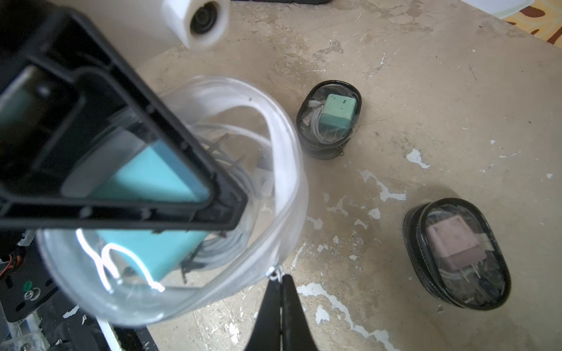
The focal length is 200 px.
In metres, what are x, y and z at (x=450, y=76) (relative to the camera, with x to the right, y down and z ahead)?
(0.275, -0.148, 0.317)

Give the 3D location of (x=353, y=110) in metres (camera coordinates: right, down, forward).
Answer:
(0.099, -0.081, 0.265)

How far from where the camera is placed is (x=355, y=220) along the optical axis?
25.0 centimetres

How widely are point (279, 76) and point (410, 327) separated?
1.184ft

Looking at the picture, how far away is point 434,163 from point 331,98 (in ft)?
0.537

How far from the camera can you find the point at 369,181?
266 millimetres

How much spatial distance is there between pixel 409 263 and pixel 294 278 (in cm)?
13.7

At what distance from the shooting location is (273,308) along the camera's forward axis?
0.235 feet

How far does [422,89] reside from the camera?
0.311 meters

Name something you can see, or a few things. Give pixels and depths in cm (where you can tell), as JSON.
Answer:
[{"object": "mint green plug block", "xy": [337, 112], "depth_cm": 26.8}, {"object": "teal plug block", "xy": [152, 246], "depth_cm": 7.4}, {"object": "dusty pink plug block", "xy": [453, 246], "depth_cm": 20.6}, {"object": "clear-rimmed pouch", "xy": [274, 170]}, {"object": "coiled white cable", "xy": [234, 243]}]

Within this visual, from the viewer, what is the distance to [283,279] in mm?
88

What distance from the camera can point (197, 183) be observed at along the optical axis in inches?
2.99

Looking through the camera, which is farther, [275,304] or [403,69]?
[403,69]

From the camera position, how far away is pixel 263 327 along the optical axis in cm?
6.4

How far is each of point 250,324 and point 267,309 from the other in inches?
7.35

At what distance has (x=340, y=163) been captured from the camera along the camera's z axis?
0.277 meters

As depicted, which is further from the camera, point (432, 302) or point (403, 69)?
point (403, 69)

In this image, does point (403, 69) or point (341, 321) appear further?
point (403, 69)
